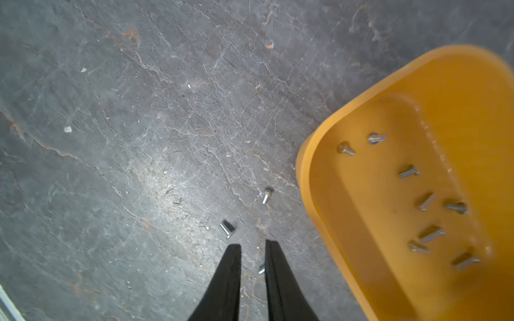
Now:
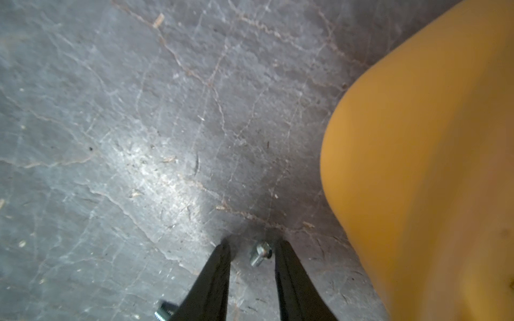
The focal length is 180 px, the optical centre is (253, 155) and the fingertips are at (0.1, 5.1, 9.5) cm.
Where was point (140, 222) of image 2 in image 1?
[226, 170]
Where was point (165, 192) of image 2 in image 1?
[242, 157]
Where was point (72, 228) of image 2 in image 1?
[192, 168]
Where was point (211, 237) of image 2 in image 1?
[258, 185]
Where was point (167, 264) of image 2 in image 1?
[232, 197]
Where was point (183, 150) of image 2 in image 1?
[255, 138]
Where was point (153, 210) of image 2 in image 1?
[234, 165]
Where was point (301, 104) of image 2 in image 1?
[310, 127]
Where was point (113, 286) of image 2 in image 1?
[201, 205]
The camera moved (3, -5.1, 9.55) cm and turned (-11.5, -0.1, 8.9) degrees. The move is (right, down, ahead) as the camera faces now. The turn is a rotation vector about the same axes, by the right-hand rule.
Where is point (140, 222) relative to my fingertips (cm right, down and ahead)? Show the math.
In image 1: (226, 170)
Lens distortion: small
With the camera's turn undone = (226, 170) rotated by (11.5, 0.1, -8.9) degrees = (226, 138)
Disparity in x = 226 − 140 = 86 px
Pixels from centre = 226 − 253 = -27 px
Depth = (focal length × move right − pixels from centre × move ahead) / disparity = (180 × 3 − (-27) × 9.55) / 86 = (540 − (-257.85)) / 86 = 797.85 / 86 = 9.3 cm
Right of the camera ≈ -5.8 cm
Down from the camera ≈ 3.2 cm
From the fingertips = (right, down, depth) − fingertips = (-5.8, 3.2, 9.3) − (0.1, 5.1, 9.5) = (-5.9, -1.9, -0.2) cm
Would closing now pinch that exact spot? no
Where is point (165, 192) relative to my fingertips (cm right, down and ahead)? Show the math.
In image 1: (242, 157)
Lens distortion: small
With the camera's turn undone = (242, 157) rotated by (11.5, 0.1, -8.9) degrees = (240, 122)
Disparity in x = 240 − 165 = 75 px
Pixels from centre = 240 − 253 = -13 px
Depth = (focal length × move right − pixels from centre × move ahead) / disparity = (180 × 3 − (-13) × 9.55) / 75 = (540 − (-124.15)) / 75 = 664.15 / 75 = 8.9 cm
Right of the camera = (x − centre x) × depth / focal length = (165 − 253) × 8.9 / 180 = -4.4 cm
Down from the camera = (y − centre y) × depth / focal length = (192 − 155) × 8.9 / 180 = 1.8 cm
From the fingertips = (right, down, depth) − fingertips = (-4.4, 1.8, 8.9) − (0.1, 5.1, 9.5) = (-4.5, -3.3, -0.6) cm
Would closing now pinch that exact spot? no
